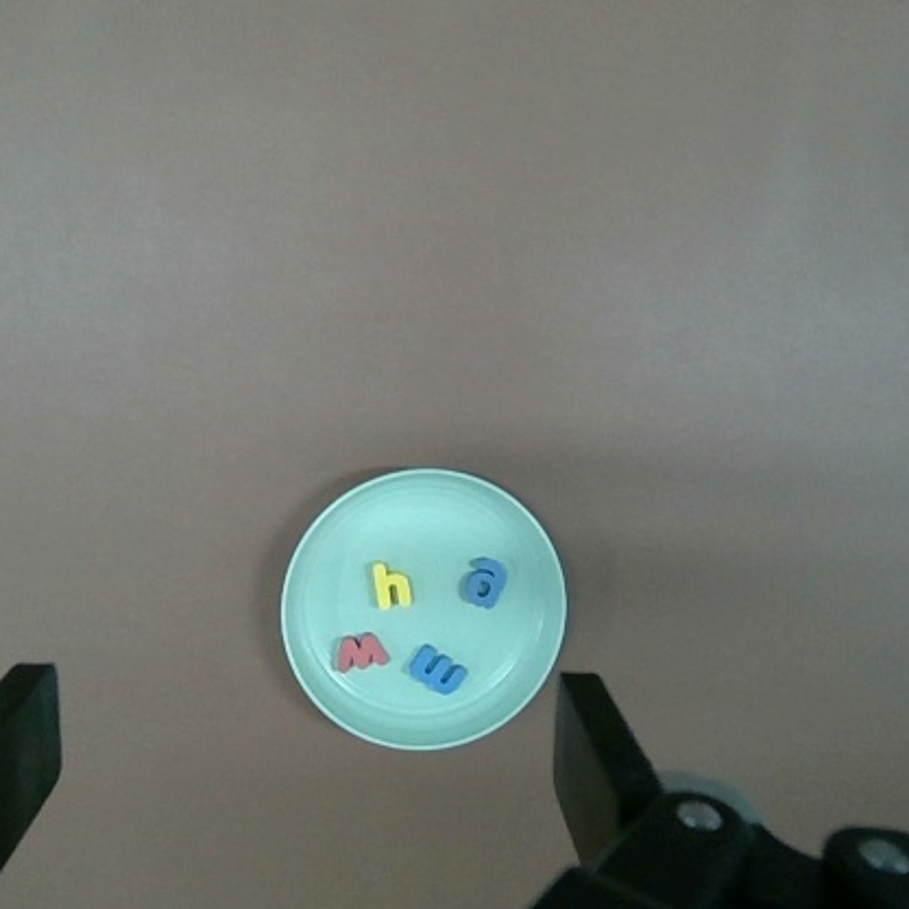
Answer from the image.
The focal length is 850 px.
1. does the gripper need to shift right to line up with the green plate @ <430, 526>
(Y/N)
Y
2. if the hand moves 34 centimeters straight ahead, does it still fall short of the green plate @ <430, 526>
(Y/N)
Y
